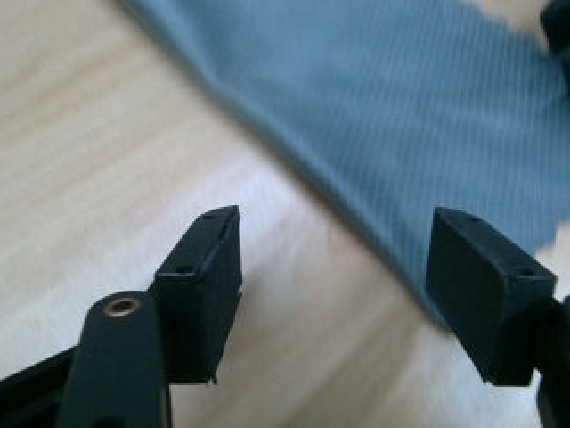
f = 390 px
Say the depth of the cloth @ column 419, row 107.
Around 5.8 inches.
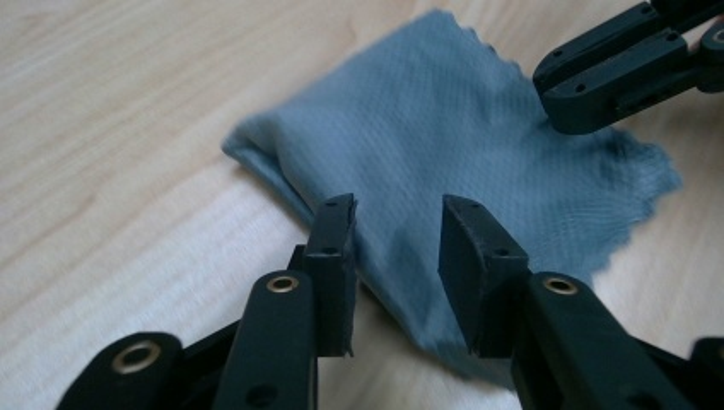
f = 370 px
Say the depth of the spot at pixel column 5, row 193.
Around 4.8 inches.
